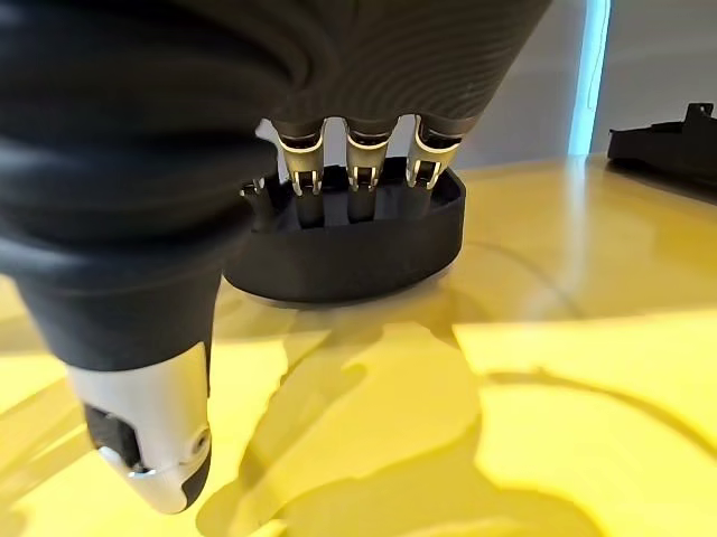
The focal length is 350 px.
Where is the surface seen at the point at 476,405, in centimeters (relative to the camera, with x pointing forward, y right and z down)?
(11.1, 4.2, 3.8)

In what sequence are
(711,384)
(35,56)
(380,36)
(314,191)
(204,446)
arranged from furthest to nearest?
(314,191) → (711,384) → (204,446) → (380,36) → (35,56)

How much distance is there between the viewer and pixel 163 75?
0.044m

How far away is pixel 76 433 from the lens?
12.3 centimetres

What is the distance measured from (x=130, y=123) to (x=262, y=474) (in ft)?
0.301

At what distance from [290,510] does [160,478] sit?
3.5 centimetres

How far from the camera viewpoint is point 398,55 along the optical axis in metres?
0.062

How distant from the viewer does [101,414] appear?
0.209 feet

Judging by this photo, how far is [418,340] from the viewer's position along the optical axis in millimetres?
146

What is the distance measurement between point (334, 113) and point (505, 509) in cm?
9.7

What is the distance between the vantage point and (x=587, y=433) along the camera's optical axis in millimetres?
98

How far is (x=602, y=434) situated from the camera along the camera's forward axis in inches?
3.81

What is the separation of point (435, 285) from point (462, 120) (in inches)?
4.11

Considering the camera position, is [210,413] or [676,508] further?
[210,413]

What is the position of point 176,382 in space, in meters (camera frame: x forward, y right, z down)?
(0.064, -0.030, 0.018)

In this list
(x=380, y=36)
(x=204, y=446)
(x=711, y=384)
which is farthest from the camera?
(x=711, y=384)

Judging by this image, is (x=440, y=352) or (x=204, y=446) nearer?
(x=204, y=446)

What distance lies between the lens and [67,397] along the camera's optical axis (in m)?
0.141

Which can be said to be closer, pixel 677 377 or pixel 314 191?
pixel 677 377

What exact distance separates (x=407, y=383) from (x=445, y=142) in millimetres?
87

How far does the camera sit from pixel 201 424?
7.5 cm

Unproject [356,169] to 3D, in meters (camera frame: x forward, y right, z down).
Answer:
(0.161, 0.007, -0.053)

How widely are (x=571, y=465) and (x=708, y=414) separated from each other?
0.152 feet
